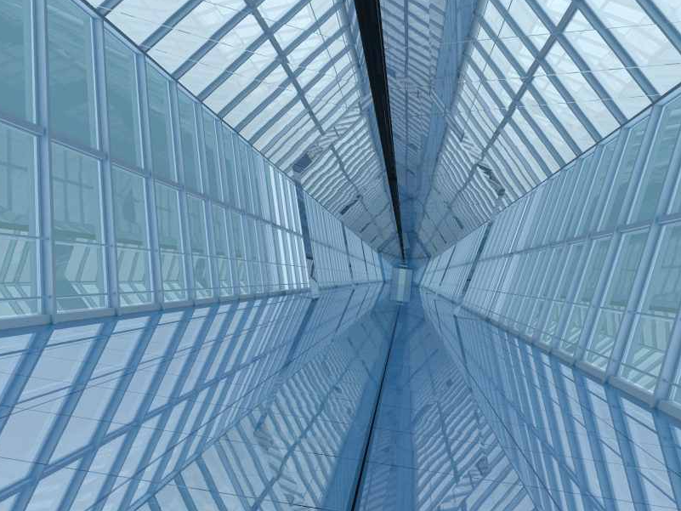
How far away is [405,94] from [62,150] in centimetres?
2723

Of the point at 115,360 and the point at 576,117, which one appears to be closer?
the point at 115,360

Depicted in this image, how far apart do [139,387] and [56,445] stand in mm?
1831

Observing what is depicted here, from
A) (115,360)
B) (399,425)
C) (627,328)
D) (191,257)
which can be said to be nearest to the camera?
(399,425)

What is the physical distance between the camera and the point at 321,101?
40.7ft

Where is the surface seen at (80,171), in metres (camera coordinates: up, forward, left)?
(3.71, 32.70, 11.63)

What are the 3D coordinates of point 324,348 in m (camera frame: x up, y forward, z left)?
(-1.15, 10.26, 0.21)

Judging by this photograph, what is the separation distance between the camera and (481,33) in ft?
25.9

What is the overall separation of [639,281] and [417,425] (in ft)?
19.6

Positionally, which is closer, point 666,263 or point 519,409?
point 519,409

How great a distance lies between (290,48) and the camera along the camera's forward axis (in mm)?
9450

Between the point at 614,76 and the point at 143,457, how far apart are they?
876 centimetres

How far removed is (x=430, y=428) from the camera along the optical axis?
226 inches

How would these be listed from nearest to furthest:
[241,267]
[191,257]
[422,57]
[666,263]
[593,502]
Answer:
[593,502] → [422,57] → [191,257] → [666,263] → [241,267]

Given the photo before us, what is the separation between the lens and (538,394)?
8419 millimetres

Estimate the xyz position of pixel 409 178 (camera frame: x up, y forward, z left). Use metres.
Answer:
(2.09, 20.11, -1.90)

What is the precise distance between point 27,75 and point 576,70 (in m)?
34.3

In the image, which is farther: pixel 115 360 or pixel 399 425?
pixel 115 360

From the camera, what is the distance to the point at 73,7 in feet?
125

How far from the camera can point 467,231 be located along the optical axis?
1732 inches

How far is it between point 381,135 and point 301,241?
37.1 feet

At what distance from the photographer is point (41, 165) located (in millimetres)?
9211

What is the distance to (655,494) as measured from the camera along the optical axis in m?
4.67
